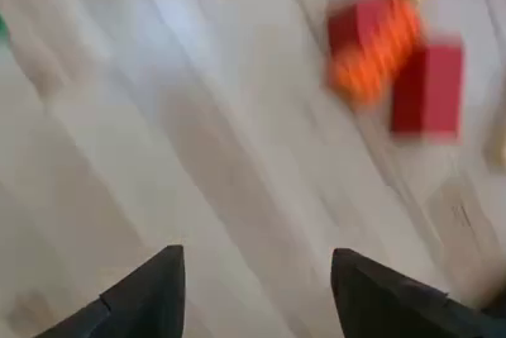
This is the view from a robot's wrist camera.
Want the orange block at x=364, y=68 farther from the image centre? Push it from which side, left or right?
Answer:
left
Suppose you trimmed away the left half of the picture. Would most of the red block at x=426, y=103 remain?
Answer:
yes
